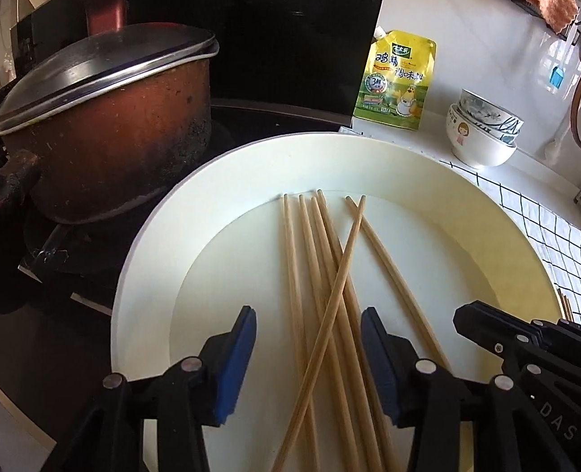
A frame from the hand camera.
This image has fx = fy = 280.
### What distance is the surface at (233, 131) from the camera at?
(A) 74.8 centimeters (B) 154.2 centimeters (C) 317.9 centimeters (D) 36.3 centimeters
D

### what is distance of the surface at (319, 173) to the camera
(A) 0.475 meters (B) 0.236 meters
B

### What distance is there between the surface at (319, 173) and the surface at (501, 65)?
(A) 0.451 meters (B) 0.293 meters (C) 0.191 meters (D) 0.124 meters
A

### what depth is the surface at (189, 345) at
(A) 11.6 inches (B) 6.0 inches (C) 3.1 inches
B

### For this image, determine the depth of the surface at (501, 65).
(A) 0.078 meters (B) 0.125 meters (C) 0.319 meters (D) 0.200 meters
C

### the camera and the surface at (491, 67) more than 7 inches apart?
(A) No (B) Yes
B

